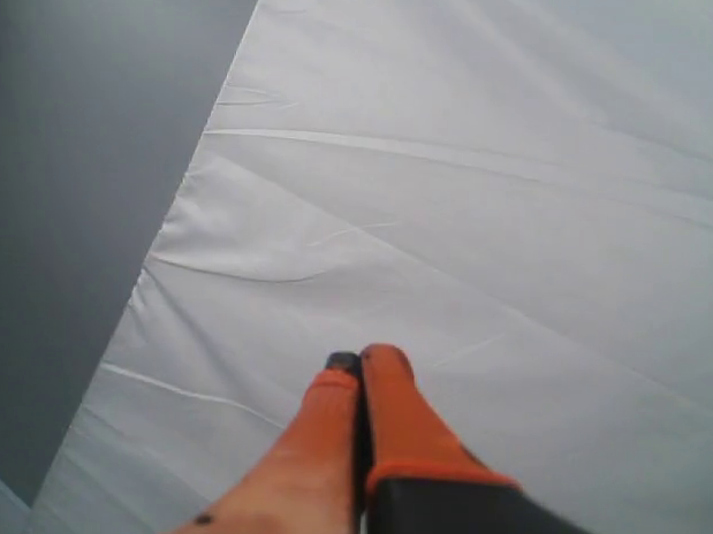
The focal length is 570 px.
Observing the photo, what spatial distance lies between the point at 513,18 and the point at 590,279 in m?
0.28

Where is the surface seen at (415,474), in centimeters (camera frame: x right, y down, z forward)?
(0.8, 2.7, 7.4)

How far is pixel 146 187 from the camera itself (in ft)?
2.26

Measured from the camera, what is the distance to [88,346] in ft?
2.33

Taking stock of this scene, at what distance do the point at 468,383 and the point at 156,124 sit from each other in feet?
1.55

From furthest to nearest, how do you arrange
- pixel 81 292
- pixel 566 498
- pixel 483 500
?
pixel 81 292
pixel 566 498
pixel 483 500

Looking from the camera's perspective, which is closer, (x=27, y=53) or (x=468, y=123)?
(x=468, y=123)

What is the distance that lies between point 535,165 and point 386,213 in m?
0.17

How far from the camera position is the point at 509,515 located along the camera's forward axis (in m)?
0.07

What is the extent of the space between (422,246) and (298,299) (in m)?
0.15

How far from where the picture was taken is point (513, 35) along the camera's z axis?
0.59 meters

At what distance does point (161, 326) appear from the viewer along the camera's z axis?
0.66 meters

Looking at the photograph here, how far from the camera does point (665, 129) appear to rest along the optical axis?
0.59 m

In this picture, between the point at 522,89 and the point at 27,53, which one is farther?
the point at 27,53

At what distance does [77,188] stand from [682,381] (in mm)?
718

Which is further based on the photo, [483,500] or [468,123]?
[468,123]

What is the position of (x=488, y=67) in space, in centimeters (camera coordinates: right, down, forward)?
(14.2, -21.5, 60.5)

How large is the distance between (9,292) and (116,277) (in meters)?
0.16

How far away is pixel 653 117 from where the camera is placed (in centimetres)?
58.8

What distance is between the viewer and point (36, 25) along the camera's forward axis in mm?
723

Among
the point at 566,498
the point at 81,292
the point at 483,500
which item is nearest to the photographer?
the point at 483,500

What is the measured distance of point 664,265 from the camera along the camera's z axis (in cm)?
58.0

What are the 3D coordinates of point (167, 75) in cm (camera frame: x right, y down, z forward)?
(-22.8, -23.2, 68.1)
